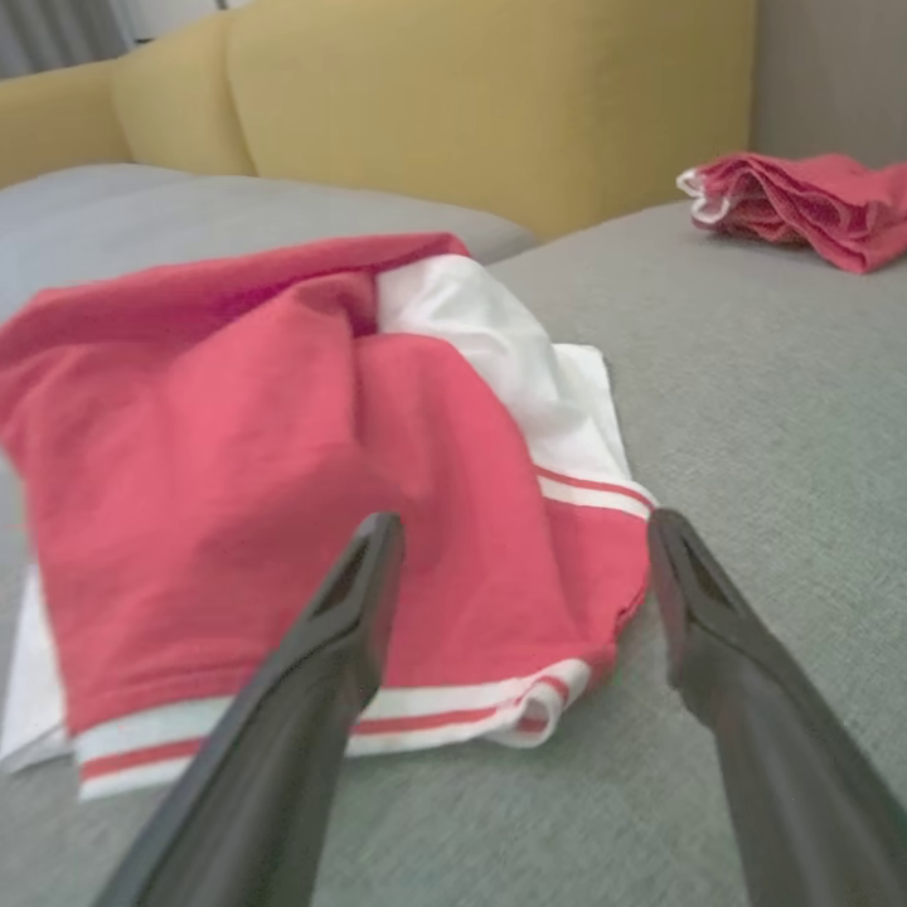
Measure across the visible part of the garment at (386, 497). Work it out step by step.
Physical size ≈ 16.6 cm
Opposite edges: (29, 539), (627, 469)
Apparent size = √((627 − 29)² + (539 − 469)²) = 602 px
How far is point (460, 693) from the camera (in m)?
0.151
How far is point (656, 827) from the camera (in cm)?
13.3
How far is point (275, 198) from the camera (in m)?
0.933
